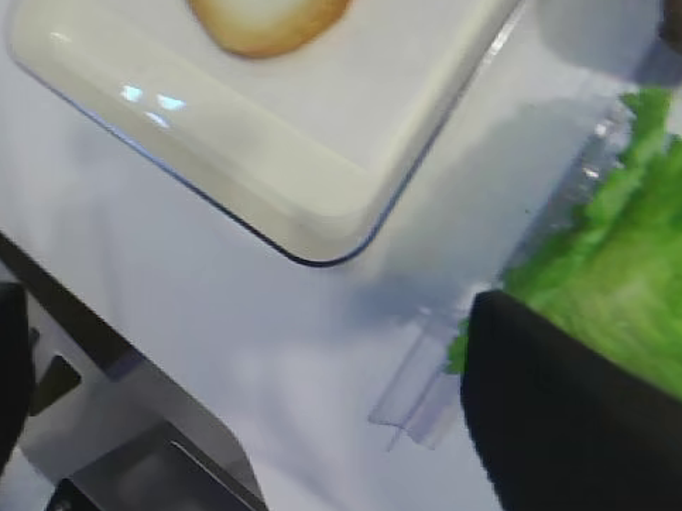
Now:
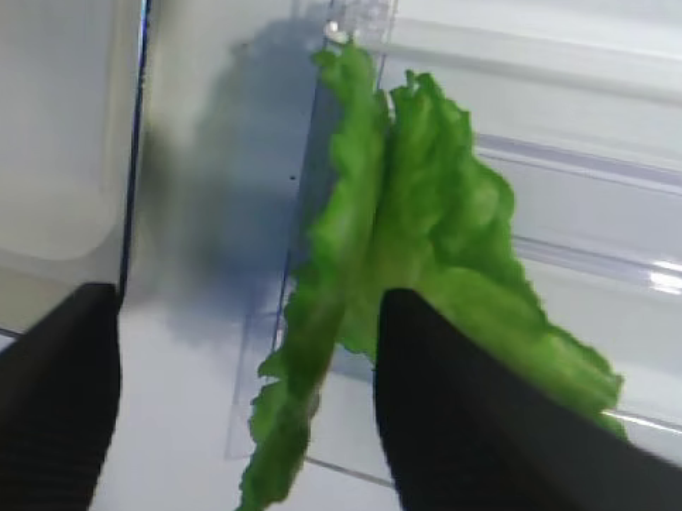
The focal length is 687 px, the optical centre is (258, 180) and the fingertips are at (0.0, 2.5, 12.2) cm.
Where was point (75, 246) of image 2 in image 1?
[331, 206]
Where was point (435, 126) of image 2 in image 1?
out of view
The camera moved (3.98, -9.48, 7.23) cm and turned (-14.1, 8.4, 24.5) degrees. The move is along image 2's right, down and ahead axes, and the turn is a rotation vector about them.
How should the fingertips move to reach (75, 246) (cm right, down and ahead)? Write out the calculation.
Same point in image 1: (331, 206)
Lens distortion: small
Without the rotation = (331, 206) rotated by (14.1, -8.4, -24.5) degrees = (201, 28)
Shift in y = 28 - 246 = -218 px
Pixels from centre = 28 - 180 = -152 px
Depth = (focal length * move down - pixels from centre * move ahead) / shift = (687 * (-9.48) - (-152) * 7.23) / (-218) = (-6512.76 - (-1098.96)) / (-218) = -5413.8 / (-218) = 24.8 cm
Right of the camera = (x - centre x) * depth / focal length = (75 - 258) * 24.8 / 687 = -6.6 cm
Down from the camera = (y - centre y) * depth / focal length = (246 - 180) * 24.8 / 687 = 2.4 cm
Offset = (right, down, depth) - fingertips = (-6.6, 2.4, 24.8) - (0.0, 2.5, 12.2) = (-6.6, -0.1, 12.6) cm
If I closed now, would that point be between the fingertips? no
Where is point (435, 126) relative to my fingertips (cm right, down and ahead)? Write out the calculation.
Same point in image 1: out of view, so can't triangulate
Estimated depth ≈ 13.8 cm
Right of the camera = (x - centre x) * depth / focal length = (435 - 258) * 13.8 / 687 = 3.6 cm
Down from the camera = (y - centre y) * depth / focal length = (126 - 180) * 13.8 / 687 = -1.1 cm
Offset = (right, down, depth) - fingertips = (3.6, -1.1, 13.8) - (0.0, 2.5, 12.2) = (3.6, -3.6, 1.6) cm
If I closed now, would that point be between the fingertips? no
